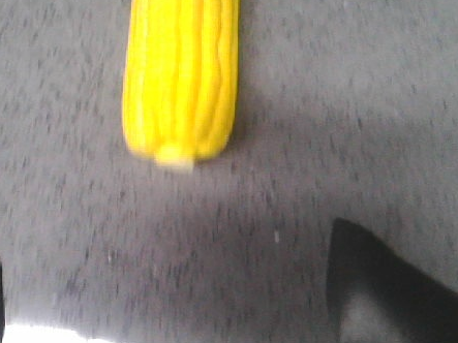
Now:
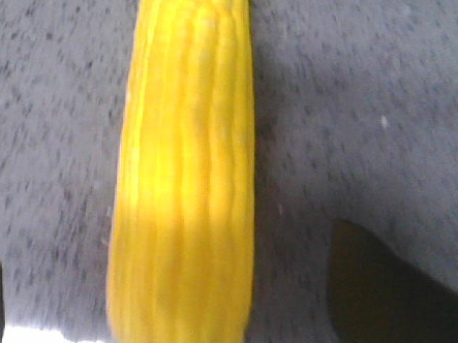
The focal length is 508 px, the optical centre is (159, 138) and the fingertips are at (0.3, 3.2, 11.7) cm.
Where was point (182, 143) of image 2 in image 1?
out of view
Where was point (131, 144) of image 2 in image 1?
out of view
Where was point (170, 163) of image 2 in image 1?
[171, 3]
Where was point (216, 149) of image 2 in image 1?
out of view
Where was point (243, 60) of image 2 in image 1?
out of view
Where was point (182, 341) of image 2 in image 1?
[181, 123]
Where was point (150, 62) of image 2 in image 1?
out of view
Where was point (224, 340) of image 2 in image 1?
[214, 129]
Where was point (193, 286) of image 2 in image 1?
[189, 87]
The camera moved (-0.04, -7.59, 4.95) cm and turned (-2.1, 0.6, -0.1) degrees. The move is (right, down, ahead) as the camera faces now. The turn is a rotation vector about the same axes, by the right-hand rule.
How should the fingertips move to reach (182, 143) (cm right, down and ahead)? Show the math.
Match in image 1: out of view, so can't triangulate
Depth by eye ≈ 17.1 cm
Right of the camera = (x - centre x) * depth / focal length = (182 - 159) * 17.1 / 508 = 0.8 cm
Down from the camera = (y - centre y) * depth / focal length = (143 - 138) * 17.1 / 508 = 0.2 cm
From the fingertips = (right, down, depth) - fingertips = (0.8, 0.2, 17.1) - (0.3, 3.2, 11.7) = (0.5, -3.0, 5.4) cm
Between the fingers? no
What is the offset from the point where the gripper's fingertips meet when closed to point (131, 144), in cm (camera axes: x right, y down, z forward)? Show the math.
Match in image 1: out of view, so can't triangulate
Depth by eye ≈ 18.0 cm
Right of the camera = (x - centre x) * depth / focal length = (131 - 159) * 18.0 / 508 = -1.0 cm
Down from the camera = (y - centre y) * depth / focal length = (144 - 138) * 18.0 / 508 = 0.2 cm
From the fingertips = (right, down, depth) - fingertips = (-1.0, 0.2, 18.0) - (0.3, 3.2, 11.7) = (-1.3, -3.0, 6.3) cm
Between the fingers? no
